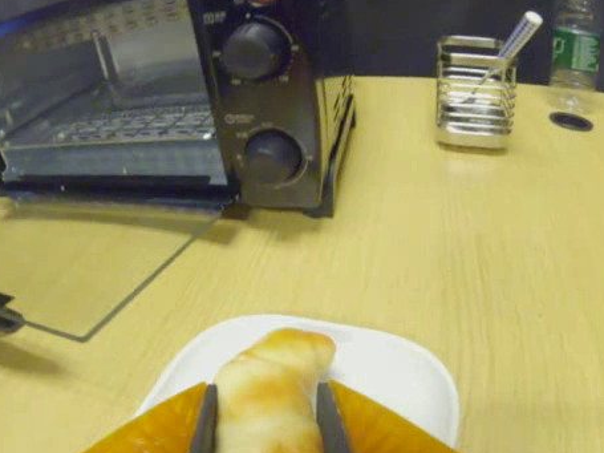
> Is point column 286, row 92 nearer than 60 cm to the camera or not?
Yep
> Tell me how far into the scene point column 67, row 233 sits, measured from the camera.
~32.6 cm
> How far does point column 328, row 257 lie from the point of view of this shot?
~28.3 cm
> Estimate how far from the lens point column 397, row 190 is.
~34.6 cm
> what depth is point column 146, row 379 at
~20.4 cm
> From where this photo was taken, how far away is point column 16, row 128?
~34.5 cm
